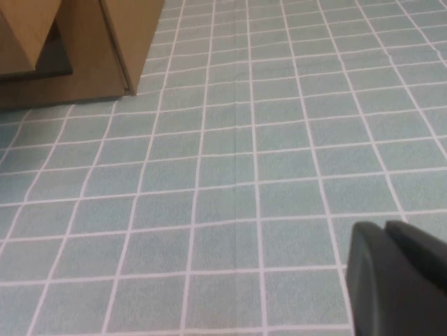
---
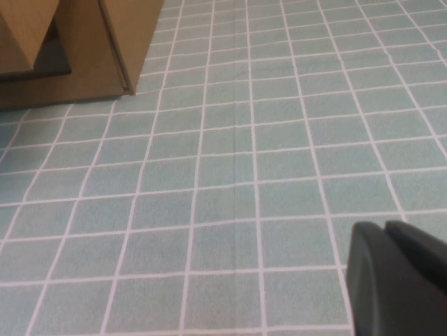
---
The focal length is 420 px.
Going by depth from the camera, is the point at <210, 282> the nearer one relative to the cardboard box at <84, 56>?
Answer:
Yes
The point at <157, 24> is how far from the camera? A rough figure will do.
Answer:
602 millimetres
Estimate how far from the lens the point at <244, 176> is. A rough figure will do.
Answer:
340 millimetres
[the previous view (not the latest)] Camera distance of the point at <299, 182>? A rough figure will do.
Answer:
328 millimetres
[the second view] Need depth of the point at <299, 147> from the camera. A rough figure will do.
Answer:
358 millimetres
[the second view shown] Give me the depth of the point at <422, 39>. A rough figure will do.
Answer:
472 millimetres
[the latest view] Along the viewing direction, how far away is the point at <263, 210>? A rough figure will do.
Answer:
309 millimetres
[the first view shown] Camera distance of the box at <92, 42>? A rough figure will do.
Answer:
418 millimetres
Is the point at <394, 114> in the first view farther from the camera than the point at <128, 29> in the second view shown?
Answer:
No
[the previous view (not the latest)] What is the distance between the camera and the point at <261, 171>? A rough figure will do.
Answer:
343 millimetres
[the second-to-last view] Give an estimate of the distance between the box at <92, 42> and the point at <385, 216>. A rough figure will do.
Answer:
315 millimetres
